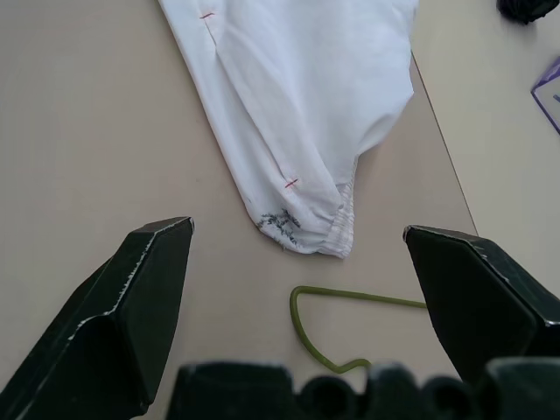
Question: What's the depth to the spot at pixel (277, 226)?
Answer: 19.8 centimeters

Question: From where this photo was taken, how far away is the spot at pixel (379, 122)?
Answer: 20.5 centimeters

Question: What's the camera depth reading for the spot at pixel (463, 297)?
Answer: 7.4 centimeters

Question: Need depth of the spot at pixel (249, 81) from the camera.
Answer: 20.6 centimeters

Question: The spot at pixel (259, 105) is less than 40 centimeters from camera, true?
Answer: yes

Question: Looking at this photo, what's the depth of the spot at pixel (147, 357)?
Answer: 6.5 centimeters

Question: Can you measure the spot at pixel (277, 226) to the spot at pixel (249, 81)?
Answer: 8.7 centimeters

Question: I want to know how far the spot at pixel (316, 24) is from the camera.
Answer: 22.3 centimeters

